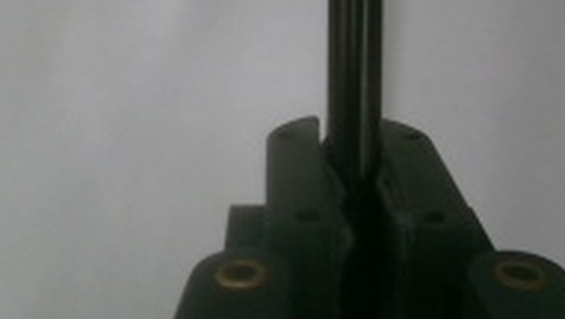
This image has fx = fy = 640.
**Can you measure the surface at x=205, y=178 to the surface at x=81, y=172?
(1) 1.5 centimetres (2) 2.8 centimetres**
(2)

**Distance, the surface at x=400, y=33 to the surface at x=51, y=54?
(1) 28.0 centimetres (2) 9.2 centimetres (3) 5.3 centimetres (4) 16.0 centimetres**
(2)

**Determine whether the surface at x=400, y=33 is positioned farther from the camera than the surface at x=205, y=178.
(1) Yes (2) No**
(1)

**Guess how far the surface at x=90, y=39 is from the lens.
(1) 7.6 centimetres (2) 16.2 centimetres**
(2)

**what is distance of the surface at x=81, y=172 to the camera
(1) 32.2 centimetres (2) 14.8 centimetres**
(2)

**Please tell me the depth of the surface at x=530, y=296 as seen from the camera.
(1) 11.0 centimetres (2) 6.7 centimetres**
(2)

